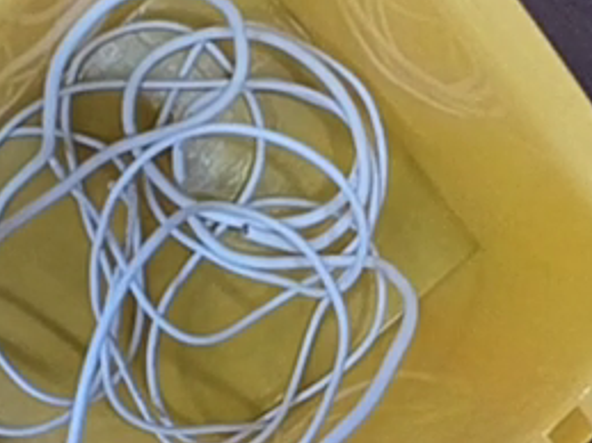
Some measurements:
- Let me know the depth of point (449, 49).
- roughly 11.9 centimeters
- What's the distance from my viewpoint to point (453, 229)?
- roughly 19.1 centimeters
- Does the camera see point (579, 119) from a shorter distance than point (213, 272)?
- yep
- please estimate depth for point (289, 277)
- roughly 17.7 centimeters
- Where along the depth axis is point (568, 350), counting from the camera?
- roughly 12.7 centimeters
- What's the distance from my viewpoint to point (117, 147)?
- roughly 16.5 centimeters
